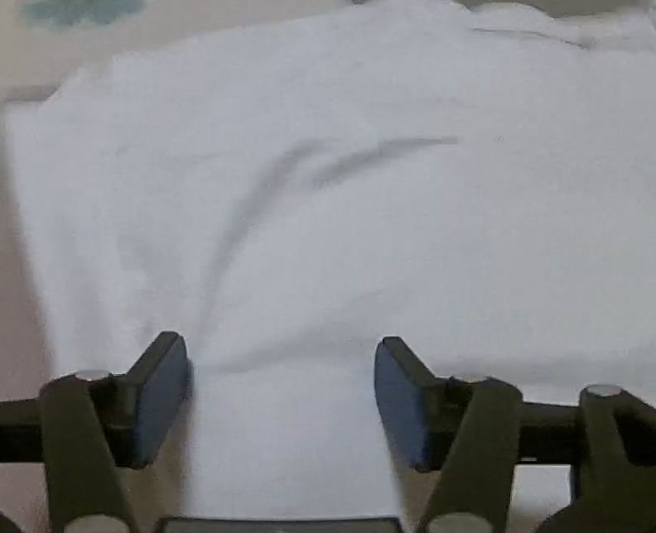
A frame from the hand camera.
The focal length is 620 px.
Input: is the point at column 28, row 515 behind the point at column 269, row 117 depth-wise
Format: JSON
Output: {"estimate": false}
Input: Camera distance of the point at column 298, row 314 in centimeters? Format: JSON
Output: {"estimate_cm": 17.5}
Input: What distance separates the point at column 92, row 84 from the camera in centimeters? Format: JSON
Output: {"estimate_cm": 23.0}
